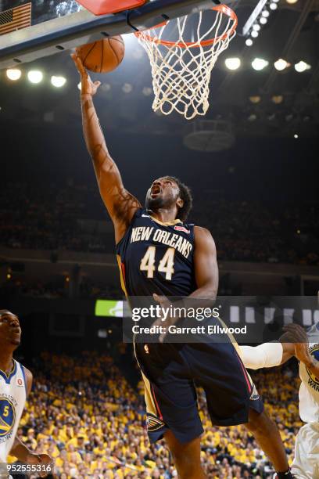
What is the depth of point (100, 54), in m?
3.885
